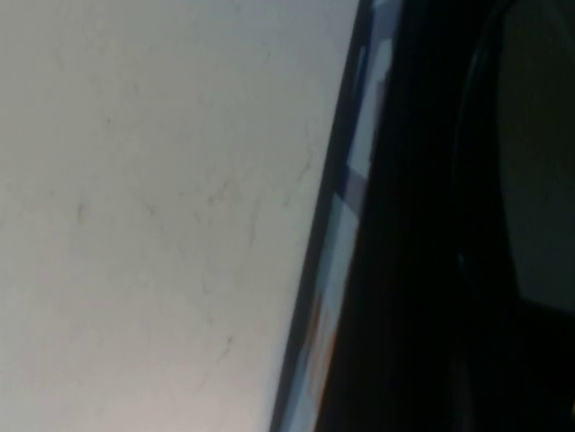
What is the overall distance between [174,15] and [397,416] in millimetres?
98

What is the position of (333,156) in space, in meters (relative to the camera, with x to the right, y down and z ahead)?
(0.010, -0.014, 0.151)

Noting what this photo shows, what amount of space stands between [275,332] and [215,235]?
0.092ft

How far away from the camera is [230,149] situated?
0.15 metres

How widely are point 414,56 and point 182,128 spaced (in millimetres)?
57

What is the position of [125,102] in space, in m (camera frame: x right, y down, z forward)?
(-0.037, -0.026, 0.153)

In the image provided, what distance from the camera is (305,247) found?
0.16m

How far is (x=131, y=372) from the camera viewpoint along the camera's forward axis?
163 mm

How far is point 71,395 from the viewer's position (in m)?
0.16

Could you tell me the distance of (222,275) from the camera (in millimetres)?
160

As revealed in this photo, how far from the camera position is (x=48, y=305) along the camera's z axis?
0.16 metres

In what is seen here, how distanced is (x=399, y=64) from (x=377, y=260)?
3.7cm

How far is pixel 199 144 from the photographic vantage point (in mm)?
155

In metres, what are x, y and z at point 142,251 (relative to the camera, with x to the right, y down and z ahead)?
(-0.035, 0.009, 0.158)

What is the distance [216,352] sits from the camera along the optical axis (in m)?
0.16

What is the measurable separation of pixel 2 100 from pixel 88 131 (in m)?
0.02

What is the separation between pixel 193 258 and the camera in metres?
0.16

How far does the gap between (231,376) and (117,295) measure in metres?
0.03
